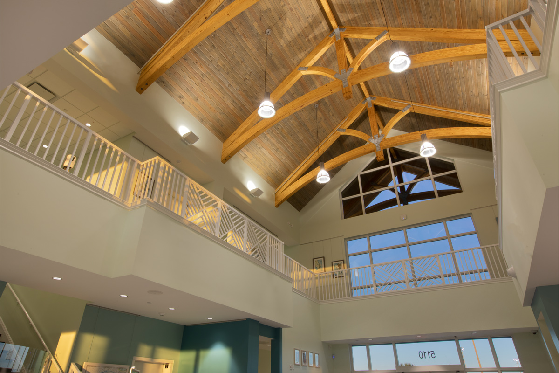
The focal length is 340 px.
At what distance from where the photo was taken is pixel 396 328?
9.41m

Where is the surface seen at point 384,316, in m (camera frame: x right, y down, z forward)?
(2.99, 3.69, 9.67)

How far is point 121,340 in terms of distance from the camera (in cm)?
703

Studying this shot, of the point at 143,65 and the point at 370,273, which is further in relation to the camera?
the point at 370,273

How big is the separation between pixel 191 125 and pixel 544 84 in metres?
8.09

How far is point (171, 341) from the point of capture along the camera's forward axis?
8.18 m

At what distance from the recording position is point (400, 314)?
952 centimetres

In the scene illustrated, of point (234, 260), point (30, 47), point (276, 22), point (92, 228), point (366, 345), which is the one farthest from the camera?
point (366, 345)

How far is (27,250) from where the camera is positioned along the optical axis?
165 inches

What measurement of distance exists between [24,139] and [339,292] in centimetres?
1038

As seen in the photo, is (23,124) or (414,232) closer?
(23,124)

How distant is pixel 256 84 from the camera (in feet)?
32.9

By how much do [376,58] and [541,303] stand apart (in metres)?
7.42

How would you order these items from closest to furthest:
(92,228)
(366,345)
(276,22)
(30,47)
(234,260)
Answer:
(30,47) → (92,228) → (234,260) → (276,22) → (366,345)

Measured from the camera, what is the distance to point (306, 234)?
14109mm

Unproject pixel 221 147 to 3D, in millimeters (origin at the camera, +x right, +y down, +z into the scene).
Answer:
(-1822, -1237, 10688)

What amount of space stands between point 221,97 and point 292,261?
528cm

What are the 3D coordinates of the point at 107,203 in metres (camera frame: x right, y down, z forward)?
(-2.65, 0.26, 5.25)

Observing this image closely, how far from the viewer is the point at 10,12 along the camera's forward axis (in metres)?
1.72

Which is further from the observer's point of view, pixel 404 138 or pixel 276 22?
pixel 404 138

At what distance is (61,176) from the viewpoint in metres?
4.70

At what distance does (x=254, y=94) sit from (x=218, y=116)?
125 cm

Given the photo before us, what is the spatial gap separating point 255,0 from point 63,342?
25.2ft
